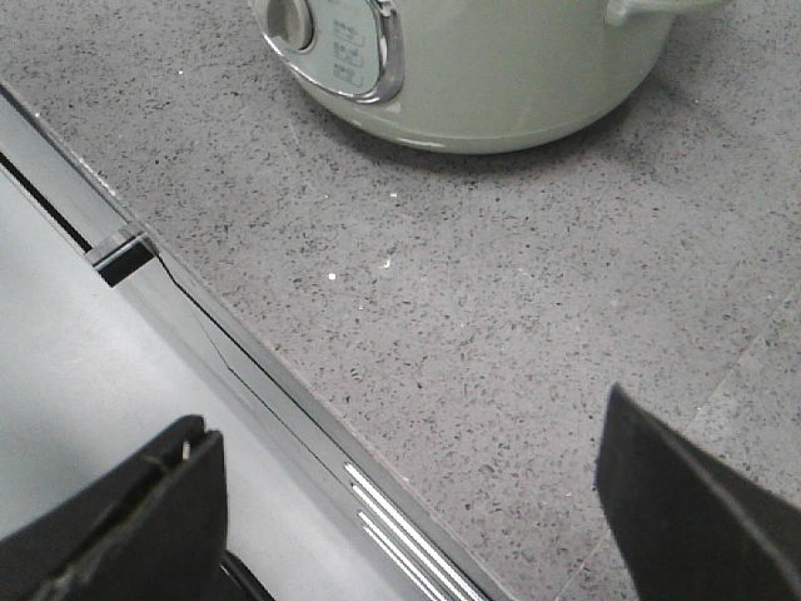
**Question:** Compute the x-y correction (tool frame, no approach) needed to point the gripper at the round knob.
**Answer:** 5.4 cm left and 8.1 cm up.

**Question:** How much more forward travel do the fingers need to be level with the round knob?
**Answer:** Roughly 22.5 cm.

